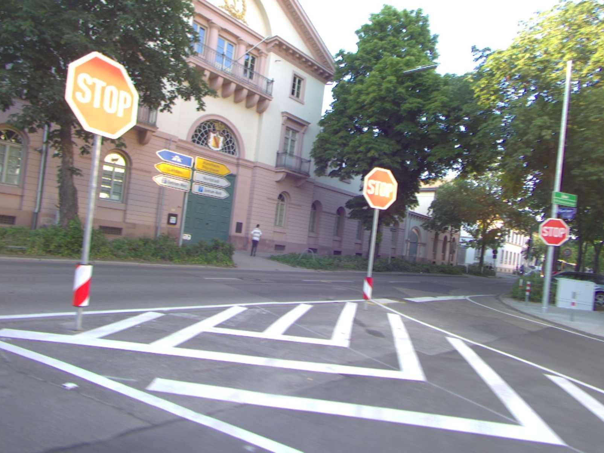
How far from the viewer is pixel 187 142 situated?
2050 cm

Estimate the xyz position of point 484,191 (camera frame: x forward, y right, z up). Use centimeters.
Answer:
(3733, 1830, 331)

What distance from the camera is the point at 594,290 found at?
14.2 meters

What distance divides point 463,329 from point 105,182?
16.7 meters

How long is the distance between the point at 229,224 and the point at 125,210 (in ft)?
21.5

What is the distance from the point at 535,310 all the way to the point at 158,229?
55.8ft

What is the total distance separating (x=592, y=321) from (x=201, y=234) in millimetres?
18387

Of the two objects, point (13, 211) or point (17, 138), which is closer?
point (13, 211)

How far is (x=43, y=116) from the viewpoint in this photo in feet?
37.4

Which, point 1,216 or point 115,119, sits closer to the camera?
point 115,119

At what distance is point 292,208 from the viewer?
85.9 feet

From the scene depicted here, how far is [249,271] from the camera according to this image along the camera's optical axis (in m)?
14.5

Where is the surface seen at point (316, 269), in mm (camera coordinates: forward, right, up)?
(19668, 761, -2186)

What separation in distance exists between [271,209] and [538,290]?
15.6 m

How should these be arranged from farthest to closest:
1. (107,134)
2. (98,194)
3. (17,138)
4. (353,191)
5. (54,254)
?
(353,191), (17,138), (98,194), (54,254), (107,134)

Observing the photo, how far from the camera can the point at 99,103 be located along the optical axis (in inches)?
177

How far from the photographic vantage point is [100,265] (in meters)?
10.7

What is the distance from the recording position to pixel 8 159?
51.2 ft

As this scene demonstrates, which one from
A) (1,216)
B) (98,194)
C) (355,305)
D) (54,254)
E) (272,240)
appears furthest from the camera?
(272,240)

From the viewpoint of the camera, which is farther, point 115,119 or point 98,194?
point 98,194

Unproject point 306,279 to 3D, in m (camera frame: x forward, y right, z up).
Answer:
(14.14, 0.16, -1.93)

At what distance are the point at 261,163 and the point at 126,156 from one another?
8.20 m

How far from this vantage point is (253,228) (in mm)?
23750
